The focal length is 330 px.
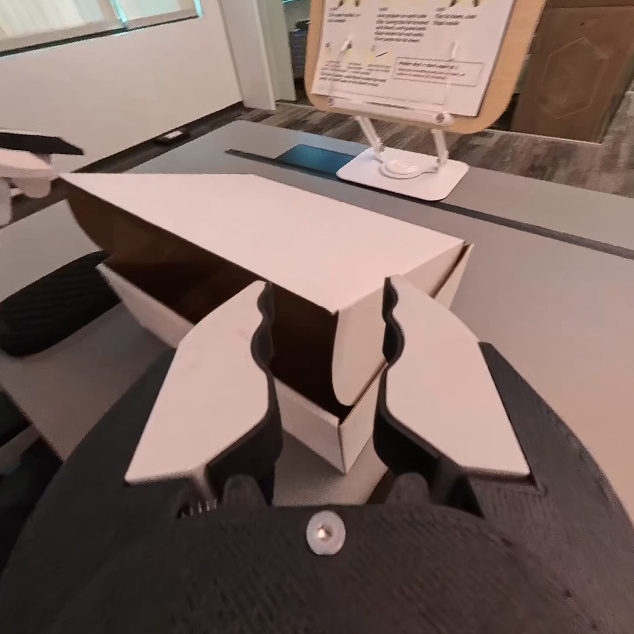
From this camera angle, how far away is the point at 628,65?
5.956 feet

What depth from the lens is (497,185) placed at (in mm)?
579

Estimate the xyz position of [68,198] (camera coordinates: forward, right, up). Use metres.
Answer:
(0.298, -0.219, 0.107)

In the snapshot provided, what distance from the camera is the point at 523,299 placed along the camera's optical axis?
15.73 inches

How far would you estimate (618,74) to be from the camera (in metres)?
1.847

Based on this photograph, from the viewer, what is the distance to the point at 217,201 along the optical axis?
306 mm

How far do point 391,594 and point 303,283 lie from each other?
156 mm

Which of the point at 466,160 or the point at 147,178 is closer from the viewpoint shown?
the point at 147,178

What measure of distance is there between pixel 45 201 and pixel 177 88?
4.830 ft

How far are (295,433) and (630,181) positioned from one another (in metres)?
2.540

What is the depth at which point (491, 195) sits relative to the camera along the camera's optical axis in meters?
0.560

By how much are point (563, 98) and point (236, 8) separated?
276.1 cm

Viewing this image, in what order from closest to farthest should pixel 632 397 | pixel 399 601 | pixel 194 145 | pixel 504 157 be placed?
1. pixel 399 601
2. pixel 632 397
3. pixel 194 145
4. pixel 504 157

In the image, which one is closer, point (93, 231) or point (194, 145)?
point (93, 231)

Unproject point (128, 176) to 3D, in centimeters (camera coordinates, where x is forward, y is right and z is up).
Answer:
(32.4, -18.2, 13.8)

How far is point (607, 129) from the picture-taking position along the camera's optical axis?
2087 millimetres

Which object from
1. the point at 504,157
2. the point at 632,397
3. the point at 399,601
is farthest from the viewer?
the point at 504,157

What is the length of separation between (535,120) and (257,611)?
120.86 inches

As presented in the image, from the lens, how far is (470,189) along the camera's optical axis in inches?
22.74

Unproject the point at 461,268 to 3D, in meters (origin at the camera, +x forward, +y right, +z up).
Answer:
(0.321, 0.146, 0.050)

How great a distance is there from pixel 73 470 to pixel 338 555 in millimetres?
52

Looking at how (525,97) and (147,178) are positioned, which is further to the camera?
(525,97)

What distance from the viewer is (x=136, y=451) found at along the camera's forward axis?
2.72 inches
